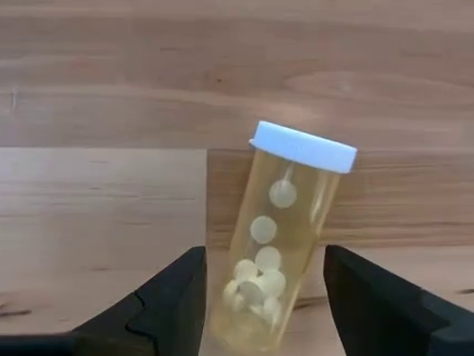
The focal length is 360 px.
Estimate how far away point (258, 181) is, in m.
0.105
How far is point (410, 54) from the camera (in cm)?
10.7
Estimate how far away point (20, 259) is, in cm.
10.8
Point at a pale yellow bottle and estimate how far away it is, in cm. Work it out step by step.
Pixel: (302, 161)
Edges: (240, 352), (307, 134)
Size in the image = √((307 - 240)² + (352 - 134)²) = 228 px
Actual size ≈ 6.9 cm
Distance = focal length × actual size / size in the image = 360 × 6.9 / 228 = 10.9 cm
